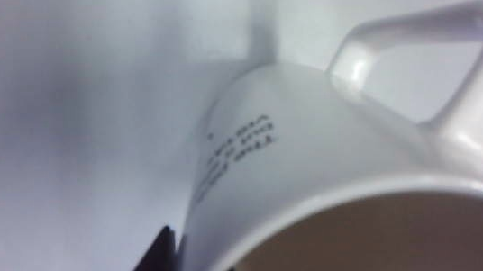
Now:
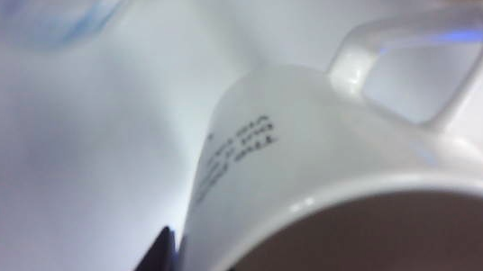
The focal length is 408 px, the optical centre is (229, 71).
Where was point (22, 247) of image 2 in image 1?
[212, 78]
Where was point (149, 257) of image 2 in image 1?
on the gripper
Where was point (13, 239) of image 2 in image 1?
[204, 66]
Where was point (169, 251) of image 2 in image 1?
on the gripper
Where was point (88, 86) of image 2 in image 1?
out of view
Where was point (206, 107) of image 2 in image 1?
out of view
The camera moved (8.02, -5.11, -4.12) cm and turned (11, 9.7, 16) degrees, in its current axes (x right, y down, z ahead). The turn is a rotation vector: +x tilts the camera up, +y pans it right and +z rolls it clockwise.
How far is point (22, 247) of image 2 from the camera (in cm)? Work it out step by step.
Match in image 1: (212, 78)
Lens distortion: small
With the camera's turn undone = (212, 78) rotated by (-11, -9.7, -16) degrees = (155, 172)
Disparity in x = 155 − 22 = 133 px
Pixels from centre = 155 − 229 = -74 px
Depth = (focal length × move right − pixels from centre × move ahead) ÷ disparity = (408 × 8.02 − (-74) × (-4.12)) ÷ 133 = (3272.16 − 304.88) ÷ 133 = 2967.28 ÷ 133 = 22.3 cm
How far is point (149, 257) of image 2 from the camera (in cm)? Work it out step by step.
Match in image 1: it moves with the camera, so can't triangulate
Depth by eye ≈ 8.3 cm
